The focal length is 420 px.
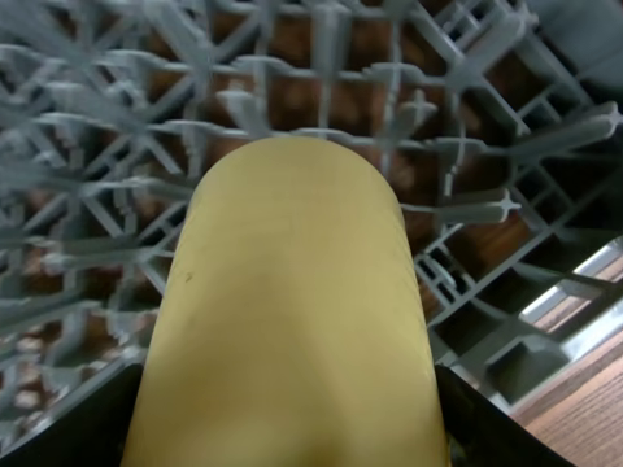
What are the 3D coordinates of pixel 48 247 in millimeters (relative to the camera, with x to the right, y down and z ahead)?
(-163, 9, 250)

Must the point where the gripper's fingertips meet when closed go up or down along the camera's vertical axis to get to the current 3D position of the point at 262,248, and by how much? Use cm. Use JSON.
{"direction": "up", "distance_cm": 3.1}

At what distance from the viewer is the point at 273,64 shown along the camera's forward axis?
0.787 ft

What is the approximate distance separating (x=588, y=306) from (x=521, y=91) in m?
0.127

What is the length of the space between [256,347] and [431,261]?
7.63 inches

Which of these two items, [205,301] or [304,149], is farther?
[304,149]

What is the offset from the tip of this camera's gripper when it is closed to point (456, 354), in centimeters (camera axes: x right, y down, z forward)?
(7.7, 2.5, 11.7)

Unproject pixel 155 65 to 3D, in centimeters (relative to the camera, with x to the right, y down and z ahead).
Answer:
(-9.2, -9.9, 24.1)

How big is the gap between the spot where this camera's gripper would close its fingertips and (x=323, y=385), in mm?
26

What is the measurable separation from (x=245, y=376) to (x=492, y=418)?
0.041 meters

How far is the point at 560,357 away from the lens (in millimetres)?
170

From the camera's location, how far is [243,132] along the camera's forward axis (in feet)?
0.796

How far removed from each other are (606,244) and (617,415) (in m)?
0.140

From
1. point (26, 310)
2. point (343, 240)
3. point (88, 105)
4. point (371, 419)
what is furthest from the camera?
point (88, 105)

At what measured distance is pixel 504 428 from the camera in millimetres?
67

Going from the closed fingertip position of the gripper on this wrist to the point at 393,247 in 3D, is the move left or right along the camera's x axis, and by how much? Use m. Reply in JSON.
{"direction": "right", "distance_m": 0.026}

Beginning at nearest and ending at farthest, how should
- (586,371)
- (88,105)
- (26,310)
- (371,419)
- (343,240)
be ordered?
(371,419), (343,240), (26,310), (88,105), (586,371)

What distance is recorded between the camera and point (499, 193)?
213 millimetres

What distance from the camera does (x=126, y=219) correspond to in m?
0.252

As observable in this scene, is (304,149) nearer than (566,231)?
Yes

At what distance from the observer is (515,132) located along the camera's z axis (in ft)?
0.790

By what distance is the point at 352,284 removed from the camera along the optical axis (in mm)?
86

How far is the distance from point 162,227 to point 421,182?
15.7cm

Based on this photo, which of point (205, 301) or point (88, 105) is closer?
point (205, 301)

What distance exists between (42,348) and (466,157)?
28.9cm

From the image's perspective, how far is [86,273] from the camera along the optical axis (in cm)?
25.8

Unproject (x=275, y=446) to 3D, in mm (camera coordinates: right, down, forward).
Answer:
(-6, 33, 65)
